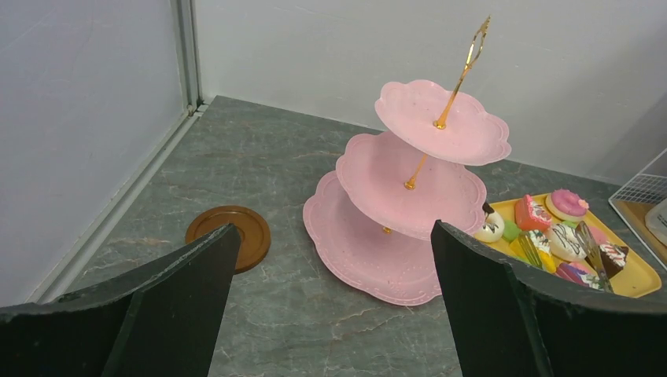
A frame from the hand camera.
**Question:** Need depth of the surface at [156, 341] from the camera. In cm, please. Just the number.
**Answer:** 8.1

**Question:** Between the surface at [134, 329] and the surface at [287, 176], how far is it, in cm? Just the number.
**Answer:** 50.8

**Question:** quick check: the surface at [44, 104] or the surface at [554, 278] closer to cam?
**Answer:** surface at [554, 278]

